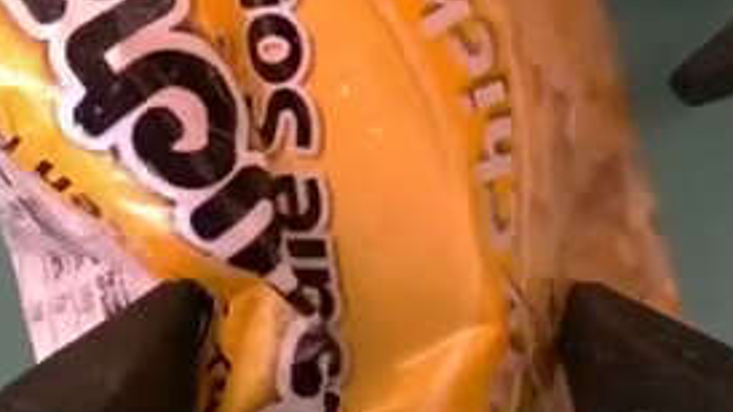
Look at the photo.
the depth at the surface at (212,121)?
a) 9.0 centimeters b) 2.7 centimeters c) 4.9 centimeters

a) 9.0 centimeters

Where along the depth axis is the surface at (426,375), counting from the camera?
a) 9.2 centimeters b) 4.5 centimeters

a) 9.2 centimeters

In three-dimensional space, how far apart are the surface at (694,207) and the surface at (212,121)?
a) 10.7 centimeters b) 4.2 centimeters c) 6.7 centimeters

a) 10.7 centimeters

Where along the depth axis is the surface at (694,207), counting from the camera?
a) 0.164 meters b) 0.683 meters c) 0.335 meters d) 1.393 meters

a) 0.164 meters

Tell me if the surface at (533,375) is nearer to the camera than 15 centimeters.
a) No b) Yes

b) Yes

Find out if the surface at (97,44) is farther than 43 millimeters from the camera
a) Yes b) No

a) Yes

